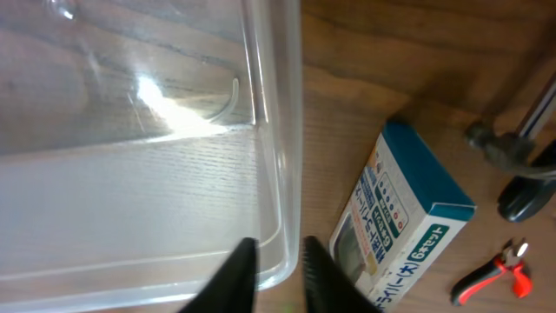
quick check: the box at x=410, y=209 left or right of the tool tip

right

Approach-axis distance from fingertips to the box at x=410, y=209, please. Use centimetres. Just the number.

4.4

